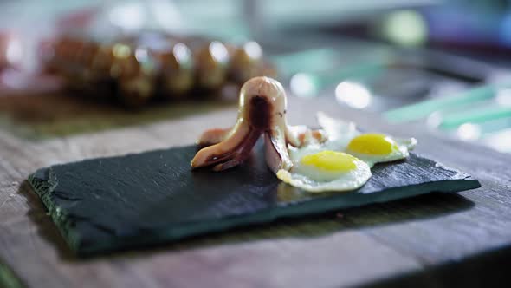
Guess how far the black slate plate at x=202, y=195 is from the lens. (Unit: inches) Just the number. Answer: 17.7
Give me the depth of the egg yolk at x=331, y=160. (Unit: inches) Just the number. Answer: 18.3
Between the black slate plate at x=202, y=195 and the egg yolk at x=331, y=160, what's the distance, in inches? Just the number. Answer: 2.6
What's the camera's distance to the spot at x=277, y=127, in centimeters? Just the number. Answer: 49.0
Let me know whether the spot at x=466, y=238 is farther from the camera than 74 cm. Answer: No.
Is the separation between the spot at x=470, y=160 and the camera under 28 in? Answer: Yes.
